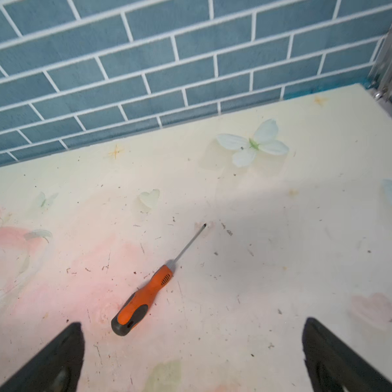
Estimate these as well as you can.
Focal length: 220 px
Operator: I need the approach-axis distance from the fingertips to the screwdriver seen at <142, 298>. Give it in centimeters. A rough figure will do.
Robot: 12 cm
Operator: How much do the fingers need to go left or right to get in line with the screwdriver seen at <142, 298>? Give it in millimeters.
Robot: Left: 49 mm
